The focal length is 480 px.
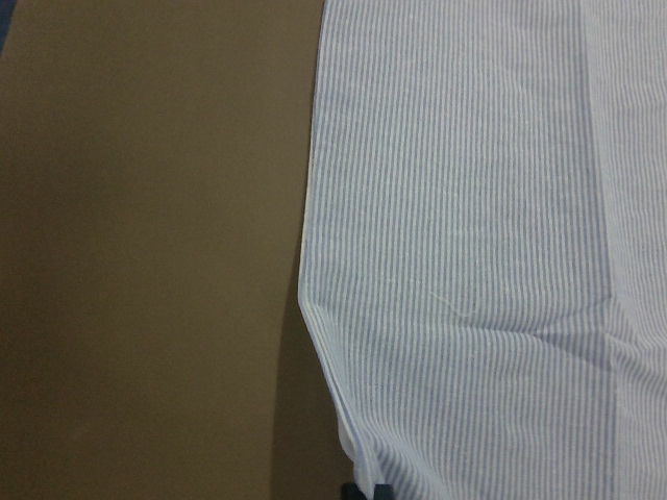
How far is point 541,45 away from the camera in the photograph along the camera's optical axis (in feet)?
0.799

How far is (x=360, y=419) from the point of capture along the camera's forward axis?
182mm

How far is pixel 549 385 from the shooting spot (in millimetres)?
199

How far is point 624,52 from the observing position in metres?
0.249

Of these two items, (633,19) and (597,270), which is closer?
(597,270)

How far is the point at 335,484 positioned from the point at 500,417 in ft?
0.231

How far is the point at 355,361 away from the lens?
19.0cm

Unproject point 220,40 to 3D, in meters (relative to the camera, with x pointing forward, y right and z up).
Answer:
(0.219, -0.051, 0.096)

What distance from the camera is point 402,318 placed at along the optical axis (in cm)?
19.7

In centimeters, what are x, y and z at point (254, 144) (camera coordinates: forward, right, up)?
(20.8, -3.4, 4.7)

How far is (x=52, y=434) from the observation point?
0.556 feet

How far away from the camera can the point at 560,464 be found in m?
0.193

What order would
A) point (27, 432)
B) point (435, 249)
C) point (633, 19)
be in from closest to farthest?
point (27, 432), point (435, 249), point (633, 19)

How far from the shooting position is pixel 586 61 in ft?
0.795

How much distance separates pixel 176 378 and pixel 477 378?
0.385 feet

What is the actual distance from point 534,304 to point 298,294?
0.328 feet

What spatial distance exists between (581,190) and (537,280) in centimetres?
5.1

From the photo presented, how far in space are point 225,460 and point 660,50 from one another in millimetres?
290

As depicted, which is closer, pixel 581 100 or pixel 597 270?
pixel 597 270

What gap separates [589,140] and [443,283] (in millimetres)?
105

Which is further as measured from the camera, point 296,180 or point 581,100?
point 581,100

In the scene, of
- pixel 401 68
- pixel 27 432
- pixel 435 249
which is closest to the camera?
pixel 27 432

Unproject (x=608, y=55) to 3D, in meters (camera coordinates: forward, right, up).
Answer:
(0.247, 0.140, 0.101)
